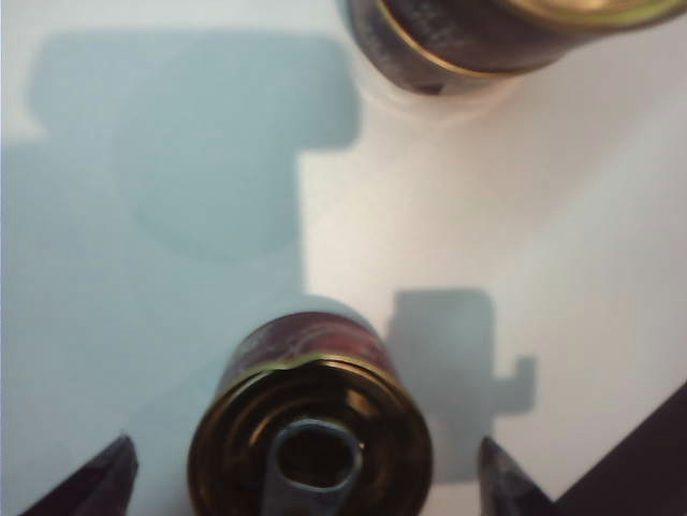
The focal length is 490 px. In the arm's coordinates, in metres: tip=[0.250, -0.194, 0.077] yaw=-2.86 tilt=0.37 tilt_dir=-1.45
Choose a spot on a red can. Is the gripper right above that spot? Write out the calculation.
Red can: pixel (310, 429)
Spot straight below the gripper: (306, 425)
Gap right in the image ~ 0.001 m
Gap up in the image ~ -0.001 m
Image right, in the arm's axes = (cos(yaw), sin(yaw)) = (cos(-2.86), sin(-2.86)) = (-0.961, -0.278)
Image up, in the arm's axes = (-sin(yaw), cos(yaw)) = (0.278, -0.961)
Move = gap right * image right + gap up * image up = 0.001 * (-0.961, -0.278) + (-0.001) * (0.278, -0.961) = (-0.001, 0.001) m
New position = tip + move = (0.250, -0.194) + (-0.001, 0.001) = (0.249, -0.193) m
Length of the move = sqrt((-0.001)**2 + 0.001**2) = 0.001 m
Lined up (within 0.02 m)? 0.001 < 0.02, so yes
